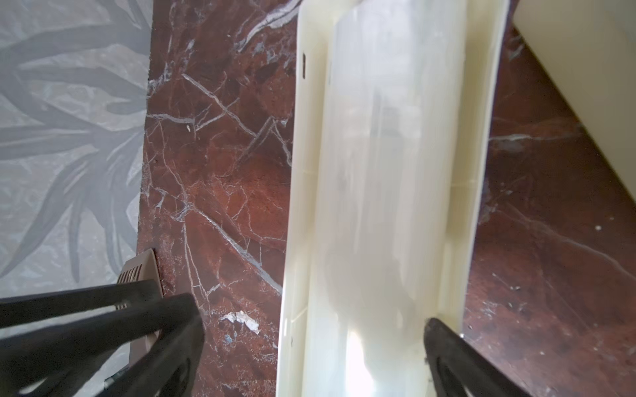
Out of the surface at (510, 132) and the surface at (244, 76), closest to the camera is the surface at (510, 132).
The surface at (512, 61) is at a depth of 13 centimetres.
Along the camera's viewing axis, the surface at (196, 52) is 26 centimetres out.
Depth comparison of the surface at (103, 98) and the surface at (192, 237): the farther is the surface at (103, 98).
Taking depth into account, the surface at (510, 132) and the surface at (241, 163) are 21 centimetres apart.
The depth of the surface at (241, 163) is 23 centimetres.
